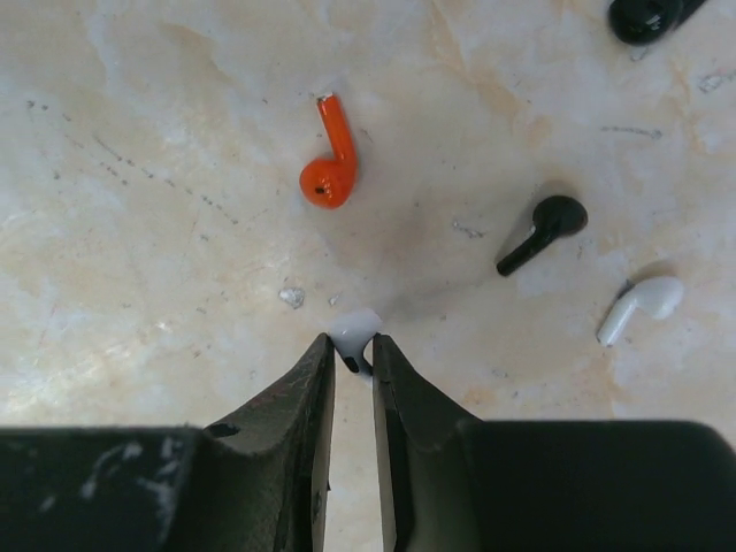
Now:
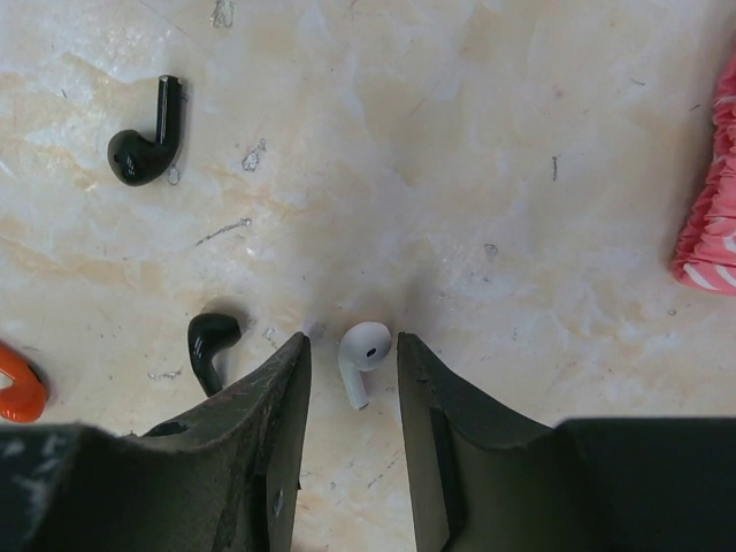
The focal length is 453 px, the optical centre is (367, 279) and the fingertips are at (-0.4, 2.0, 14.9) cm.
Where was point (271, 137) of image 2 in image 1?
out of view
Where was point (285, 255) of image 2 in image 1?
[659, 186]
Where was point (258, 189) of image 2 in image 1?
[692, 111]
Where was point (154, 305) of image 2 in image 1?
[515, 160]
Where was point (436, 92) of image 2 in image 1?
out of view
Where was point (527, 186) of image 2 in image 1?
out of view
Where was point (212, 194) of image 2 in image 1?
[653, 91]
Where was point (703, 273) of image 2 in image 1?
out of view
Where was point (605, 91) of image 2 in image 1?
out of view
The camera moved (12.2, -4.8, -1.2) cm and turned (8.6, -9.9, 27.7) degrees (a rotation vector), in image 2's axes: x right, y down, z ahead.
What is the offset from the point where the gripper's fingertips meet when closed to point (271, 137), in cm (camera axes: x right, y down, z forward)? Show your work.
Match in image 1: out of view, so can't triangulate
Depth by eye ≈ 13.3 cm
Right of the camera = (x − centre x) × depth / focal length = (271 − 367) × 13.3 / 453 = -2.8 cm
Down from the camera = (y − centre y) × depth / focal length = (137 − 279) × 13.3 / 453 = -4.2 cm
From the fingertips = (right, down, depth) − fingertips = (-2.8, -4.2, 13.3) − (-0.4, 2.0, 14.9) = (-2.4, -6.2, -1.6) cm
Between the fingers? no
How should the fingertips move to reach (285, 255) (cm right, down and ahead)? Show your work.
Match in image 1: (659, 186)
Lens distortion: small
Corrected for the turn = (659, 186) rotated by (-8.6, 9.9, -27.7) degrees = (694, 92)
Disparity in x = 694 − 285 = 409 px
Pixels from centre = 694 − 367 = 327 px
Depth = (focal length × move right − pixels from centre × move ahead) / disparity = (453 × 12.2 − 327 × (-1.2)) / 409 = (5526.6 − (-392.4)) / 409 = 5919 / 409 = 14.5 cm
Right of the camera = (x − centre x) × depth / focal length = (285 − 367) × 14.5 / 453 = -2.6 cm
Down from the camera = (y − centre y) × depth / focal length = (255 − 279) × 14.5 / 453 = -0.8 cm
From the fingertips = (right, down, depth) − fingertips = (-2.6, -0.8, 14.5) − (-0.4, 2.0, 14.9) = (-2.2, -2.8, -0.4) cm
Between the fingers? no
